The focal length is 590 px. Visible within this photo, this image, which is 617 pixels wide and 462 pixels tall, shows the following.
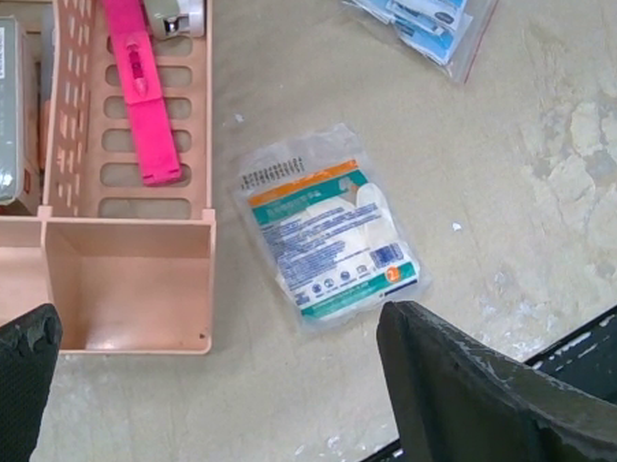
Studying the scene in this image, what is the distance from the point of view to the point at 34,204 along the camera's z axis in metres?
0.337

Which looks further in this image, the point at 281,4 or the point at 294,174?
the point at 281,4

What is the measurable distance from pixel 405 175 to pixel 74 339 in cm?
23.9

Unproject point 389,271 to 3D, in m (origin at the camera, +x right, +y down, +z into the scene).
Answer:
(0.050, 0.025, 0.378)

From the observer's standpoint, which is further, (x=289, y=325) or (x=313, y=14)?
(x=313, y=14)

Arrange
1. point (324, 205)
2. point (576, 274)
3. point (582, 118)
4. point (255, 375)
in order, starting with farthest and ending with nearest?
point (582, 118) > point (576, 274) > point (324, 205) > point (255, 375)

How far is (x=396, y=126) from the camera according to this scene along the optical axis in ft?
1.367

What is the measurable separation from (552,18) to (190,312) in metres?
0.351

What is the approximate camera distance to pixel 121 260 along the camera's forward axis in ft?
1.174

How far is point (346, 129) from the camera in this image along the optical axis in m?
0.408

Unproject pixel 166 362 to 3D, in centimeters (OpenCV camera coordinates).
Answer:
(-8.7, 8.0, 35.3)

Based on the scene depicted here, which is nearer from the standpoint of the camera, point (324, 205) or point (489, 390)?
point (489, 390)

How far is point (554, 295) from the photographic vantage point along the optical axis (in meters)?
0.407

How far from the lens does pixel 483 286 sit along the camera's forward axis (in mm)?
400

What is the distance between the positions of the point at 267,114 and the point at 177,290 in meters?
0.135

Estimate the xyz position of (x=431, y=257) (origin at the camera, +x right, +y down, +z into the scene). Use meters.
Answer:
(0.081, 0.018, 0.399)

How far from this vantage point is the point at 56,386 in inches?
13.33

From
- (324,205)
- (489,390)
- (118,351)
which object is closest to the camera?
(489,390)

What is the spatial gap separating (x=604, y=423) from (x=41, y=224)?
0.842ft

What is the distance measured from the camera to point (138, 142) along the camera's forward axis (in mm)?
369

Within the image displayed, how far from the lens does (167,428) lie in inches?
13.59

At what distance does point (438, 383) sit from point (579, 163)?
0.364m

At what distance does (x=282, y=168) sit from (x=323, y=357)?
0.125m
